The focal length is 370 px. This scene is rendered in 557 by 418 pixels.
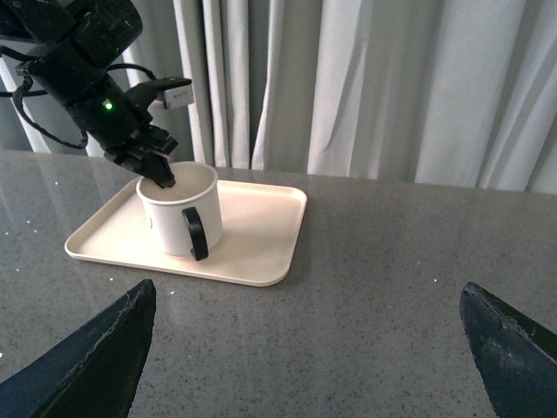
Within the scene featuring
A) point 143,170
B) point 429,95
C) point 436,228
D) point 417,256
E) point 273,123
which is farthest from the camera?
point 273,123

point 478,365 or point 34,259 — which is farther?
point 34,259

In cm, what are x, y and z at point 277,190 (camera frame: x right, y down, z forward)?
(-0.1, -3.1, 60.8)

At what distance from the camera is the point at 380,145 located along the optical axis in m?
0.61

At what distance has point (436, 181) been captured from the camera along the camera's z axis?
24.79 inches

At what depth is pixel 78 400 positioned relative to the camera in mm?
67

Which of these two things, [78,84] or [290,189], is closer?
[78,84]

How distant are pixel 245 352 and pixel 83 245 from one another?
0.943 feet

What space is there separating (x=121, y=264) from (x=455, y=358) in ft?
1.28

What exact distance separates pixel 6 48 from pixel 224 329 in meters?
0.34

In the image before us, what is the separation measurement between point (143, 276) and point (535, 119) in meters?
0.58

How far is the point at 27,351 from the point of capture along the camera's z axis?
0.36 metres

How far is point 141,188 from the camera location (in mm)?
424

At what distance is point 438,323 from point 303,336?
14.4 cm

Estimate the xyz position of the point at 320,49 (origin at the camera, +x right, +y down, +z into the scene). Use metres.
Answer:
(0.062, -0.236, 0.542)

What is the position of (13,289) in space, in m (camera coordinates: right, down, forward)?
(-0.314, 0.096, 0.431)

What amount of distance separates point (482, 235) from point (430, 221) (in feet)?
0.23

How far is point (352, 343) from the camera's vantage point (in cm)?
36.5

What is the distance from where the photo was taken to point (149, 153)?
1.317 feet

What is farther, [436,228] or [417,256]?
[436,228]

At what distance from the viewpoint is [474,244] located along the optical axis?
49.6cm

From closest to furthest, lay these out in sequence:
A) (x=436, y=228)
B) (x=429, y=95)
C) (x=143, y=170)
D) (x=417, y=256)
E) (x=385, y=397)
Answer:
(x=385, y=397), (x=143, y=170), (x=417, y=256), (x=436, y=228), (x=429, y=95)

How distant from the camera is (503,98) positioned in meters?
0.53
